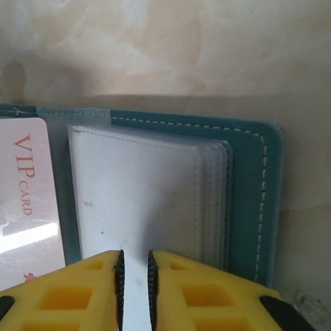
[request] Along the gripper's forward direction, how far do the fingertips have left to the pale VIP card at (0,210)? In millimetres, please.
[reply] 24
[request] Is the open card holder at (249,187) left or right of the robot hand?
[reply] right
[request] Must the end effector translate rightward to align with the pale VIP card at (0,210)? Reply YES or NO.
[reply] NO
